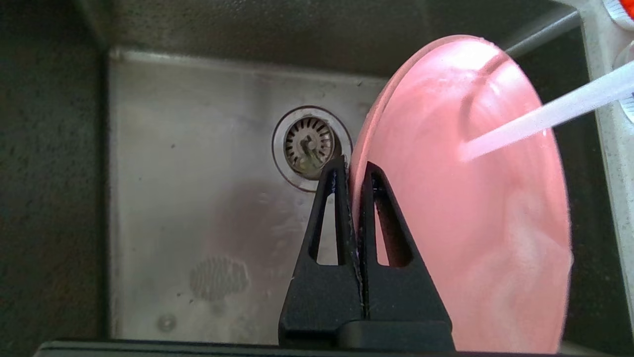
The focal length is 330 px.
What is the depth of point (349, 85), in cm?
41.9
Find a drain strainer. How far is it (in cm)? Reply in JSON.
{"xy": [311, 138], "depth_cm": 40.3}
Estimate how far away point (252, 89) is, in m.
0.369
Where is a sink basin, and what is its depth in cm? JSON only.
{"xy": [157, 196], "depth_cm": 33.4}
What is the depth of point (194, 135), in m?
0.346
